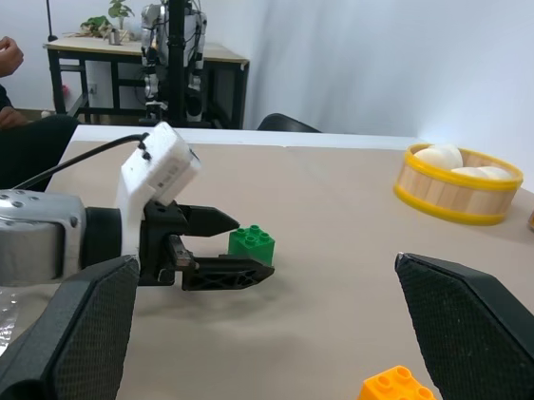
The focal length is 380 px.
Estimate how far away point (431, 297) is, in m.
0.09
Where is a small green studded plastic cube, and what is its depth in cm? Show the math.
Location: (253, 242)
Opposite edges: (230, 236), (272, 248)
Size in pixels = sqrt((272 - 230)^2 + (248 - 236)^2) = 44 px
Physical size ≈ 3.8 cm
Depth = focal length * physical size / size in pixels = 380 * 3.8 / 44 = 32.8 cm
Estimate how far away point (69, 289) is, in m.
0.07
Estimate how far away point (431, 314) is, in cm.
8.6
